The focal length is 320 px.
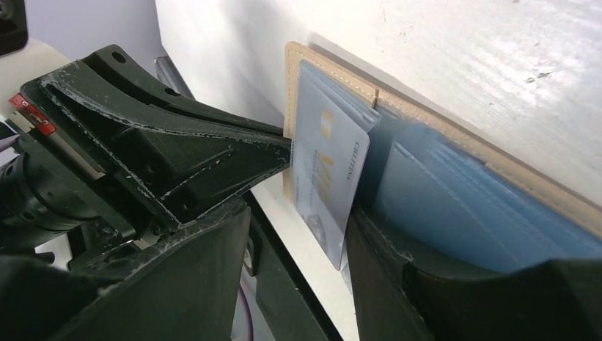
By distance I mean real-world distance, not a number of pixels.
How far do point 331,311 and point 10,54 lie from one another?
23.5 cm

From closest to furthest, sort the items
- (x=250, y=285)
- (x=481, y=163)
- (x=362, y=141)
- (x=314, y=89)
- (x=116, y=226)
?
(x=481, y=163) < (x=362, y=141) < (x=314, y=89) < (x=116, y=226) < (x=250, y=285)

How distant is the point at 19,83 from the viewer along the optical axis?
5.99 inches

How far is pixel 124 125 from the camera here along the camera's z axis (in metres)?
0.16

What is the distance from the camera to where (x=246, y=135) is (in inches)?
6.71

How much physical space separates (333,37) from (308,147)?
50mm

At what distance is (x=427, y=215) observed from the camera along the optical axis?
10.7cm

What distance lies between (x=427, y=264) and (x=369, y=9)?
0.09m

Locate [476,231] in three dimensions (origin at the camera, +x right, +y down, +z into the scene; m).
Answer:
(0.052, 0.018, 0.094)

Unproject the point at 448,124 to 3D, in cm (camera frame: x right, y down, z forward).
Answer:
(4.7, -1.5, 10.1)

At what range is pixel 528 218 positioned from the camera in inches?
3.20

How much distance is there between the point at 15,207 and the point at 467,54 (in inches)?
9.49

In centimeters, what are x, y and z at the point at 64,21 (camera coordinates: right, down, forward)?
(-32.6, -20.6, 42.9)

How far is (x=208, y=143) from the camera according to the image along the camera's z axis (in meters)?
0.17

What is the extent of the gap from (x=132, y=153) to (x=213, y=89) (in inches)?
6.29

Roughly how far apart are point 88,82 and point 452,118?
16.2 cm

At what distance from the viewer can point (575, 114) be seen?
0.07 meters

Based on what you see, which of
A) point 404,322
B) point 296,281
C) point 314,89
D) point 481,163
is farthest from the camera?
point 296,281

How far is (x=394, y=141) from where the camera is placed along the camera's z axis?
112mm

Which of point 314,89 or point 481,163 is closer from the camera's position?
point 481,163

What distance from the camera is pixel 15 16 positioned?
154 mm

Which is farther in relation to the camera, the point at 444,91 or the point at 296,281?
the point at 296,281
